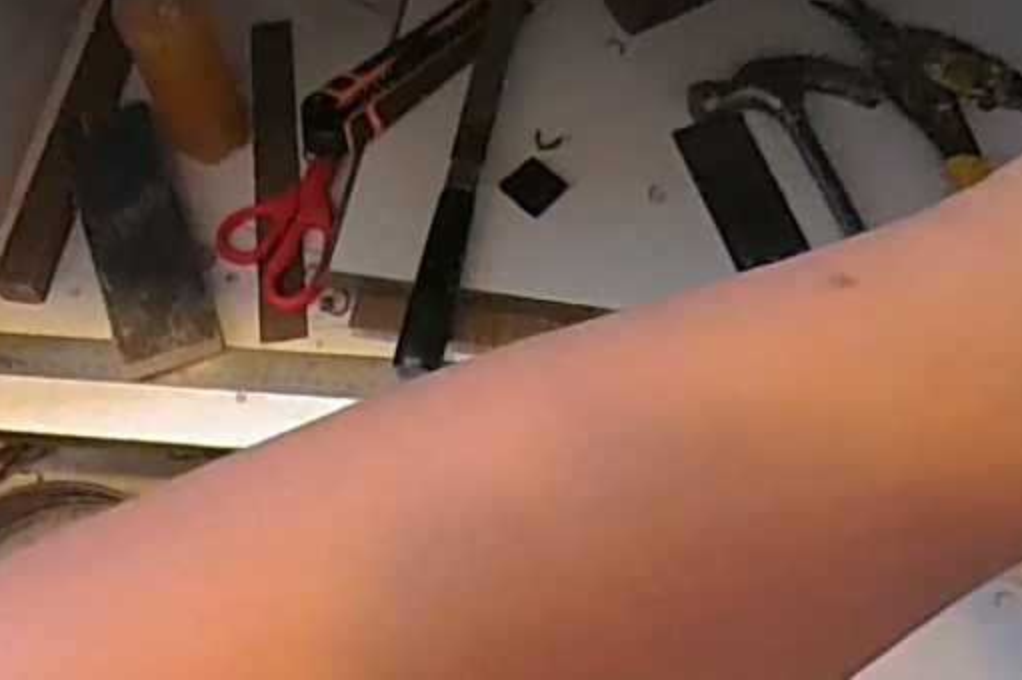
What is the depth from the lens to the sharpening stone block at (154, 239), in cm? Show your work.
Edges: (108, 112), (181, 367)
True size across the view: about 16.2 cm
Size in pixels = sqrt((181 - 108)^2 + (367 - 112)^2) = 265 px
Focal length: about 1120 px
Distance = focal length * true size / size in pixels = 1120 * 16.2 / 265 = 68.5 cm
